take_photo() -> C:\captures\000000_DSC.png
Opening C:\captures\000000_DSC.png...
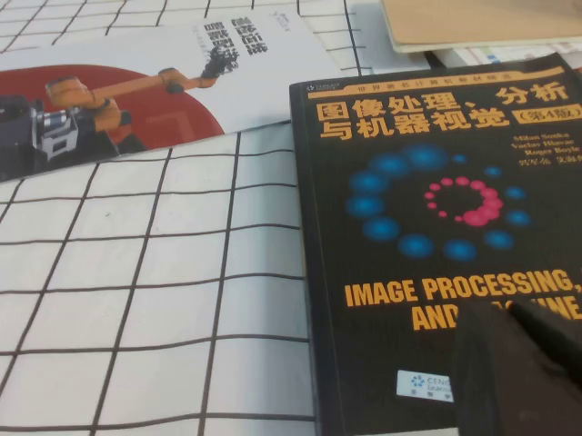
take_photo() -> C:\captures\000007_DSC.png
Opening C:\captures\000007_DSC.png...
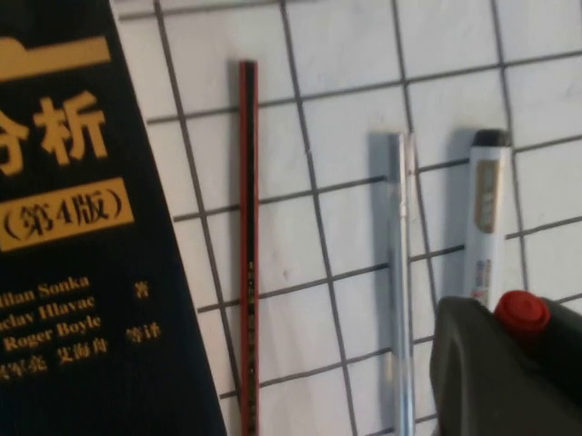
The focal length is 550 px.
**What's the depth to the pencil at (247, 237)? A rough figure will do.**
Around 225 mm.

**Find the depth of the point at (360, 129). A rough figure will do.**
Around 230 mm.

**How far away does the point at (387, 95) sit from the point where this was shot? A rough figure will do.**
Around 232 mm.

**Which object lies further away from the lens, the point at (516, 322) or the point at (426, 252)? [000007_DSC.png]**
The point at (426, 252).

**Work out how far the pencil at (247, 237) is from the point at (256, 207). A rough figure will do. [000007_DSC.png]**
Around 13 mm.

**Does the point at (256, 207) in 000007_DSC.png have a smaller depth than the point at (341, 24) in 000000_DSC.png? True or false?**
True.

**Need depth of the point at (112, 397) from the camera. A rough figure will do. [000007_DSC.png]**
Around 183 mm.

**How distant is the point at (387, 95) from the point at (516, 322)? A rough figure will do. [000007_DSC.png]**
Around 146 mm.

